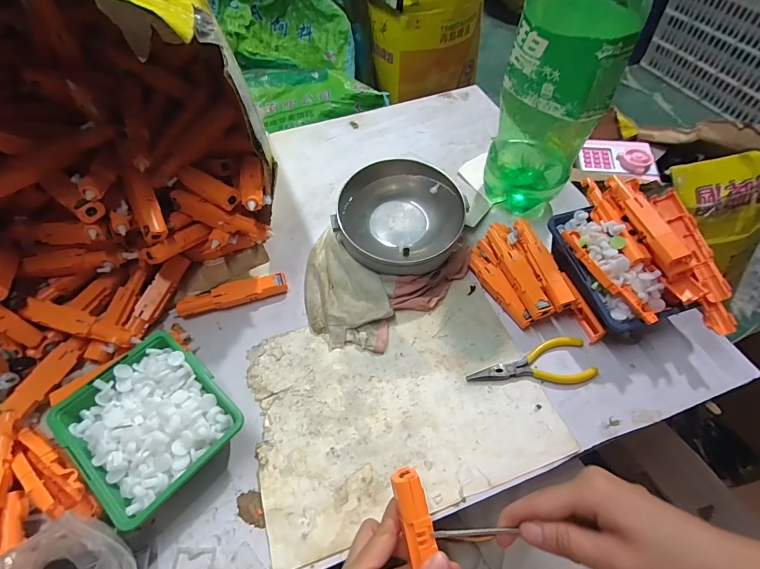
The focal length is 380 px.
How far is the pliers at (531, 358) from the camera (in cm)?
39.2
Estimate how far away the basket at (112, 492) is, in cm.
33.8
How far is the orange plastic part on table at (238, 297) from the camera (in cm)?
44.3
